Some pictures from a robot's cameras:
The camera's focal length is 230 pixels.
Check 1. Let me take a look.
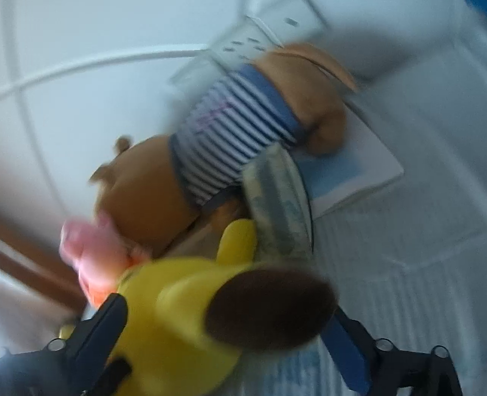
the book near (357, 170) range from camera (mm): 230
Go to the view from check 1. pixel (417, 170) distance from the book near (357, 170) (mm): 68
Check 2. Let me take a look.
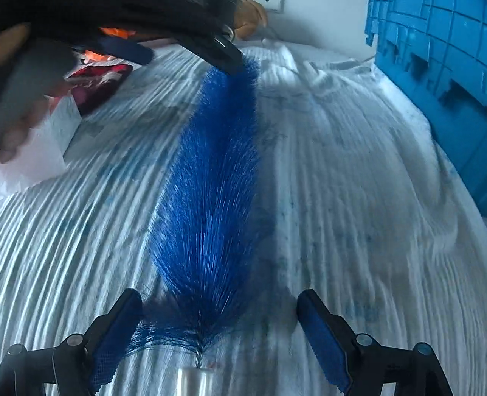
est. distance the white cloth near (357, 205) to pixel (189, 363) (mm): 153
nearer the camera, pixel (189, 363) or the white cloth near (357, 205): pixel (189, 363)
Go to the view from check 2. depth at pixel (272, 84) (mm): 300
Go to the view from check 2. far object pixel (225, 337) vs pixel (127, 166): pixel (127, 166)
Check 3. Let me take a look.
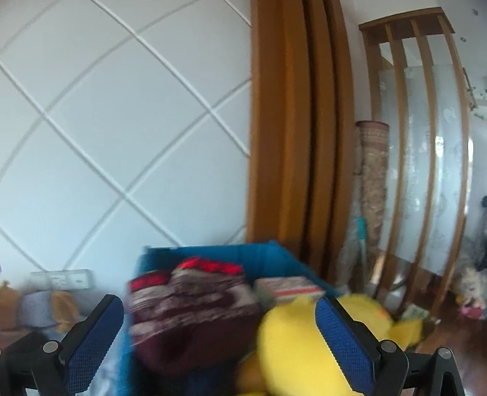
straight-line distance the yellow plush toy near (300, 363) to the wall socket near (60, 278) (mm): 838
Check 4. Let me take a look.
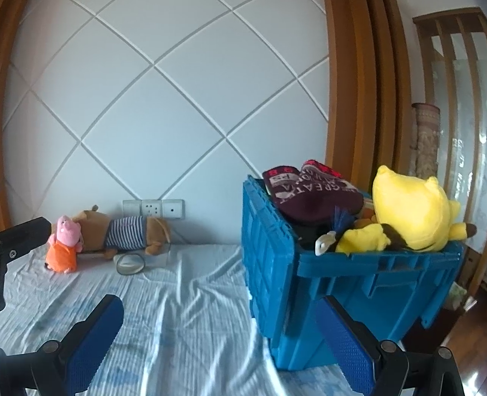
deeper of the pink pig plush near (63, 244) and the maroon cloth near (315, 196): pink pig plush
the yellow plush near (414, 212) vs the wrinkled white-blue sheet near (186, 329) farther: wrinkled white-blue sheet
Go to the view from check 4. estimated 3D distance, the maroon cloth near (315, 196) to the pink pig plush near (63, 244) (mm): 745
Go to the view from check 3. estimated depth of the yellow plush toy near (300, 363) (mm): 160
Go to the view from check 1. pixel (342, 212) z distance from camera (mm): 215
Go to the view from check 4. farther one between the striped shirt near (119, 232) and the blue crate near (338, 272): striped shirt
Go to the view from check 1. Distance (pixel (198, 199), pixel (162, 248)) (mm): 87
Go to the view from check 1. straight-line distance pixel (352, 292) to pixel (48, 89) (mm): 528
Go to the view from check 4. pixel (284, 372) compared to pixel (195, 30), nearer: pixel (284, 372)
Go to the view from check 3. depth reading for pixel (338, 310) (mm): 93
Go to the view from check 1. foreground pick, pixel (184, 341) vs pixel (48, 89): pixel (184, 341)
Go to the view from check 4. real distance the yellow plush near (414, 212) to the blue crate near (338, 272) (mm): 144
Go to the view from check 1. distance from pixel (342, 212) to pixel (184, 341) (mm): 180
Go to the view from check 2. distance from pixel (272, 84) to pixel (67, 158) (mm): 269
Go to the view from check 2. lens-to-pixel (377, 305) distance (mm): 112
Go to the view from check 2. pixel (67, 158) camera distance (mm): 178
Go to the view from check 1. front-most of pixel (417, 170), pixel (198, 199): pixel (417, 170)
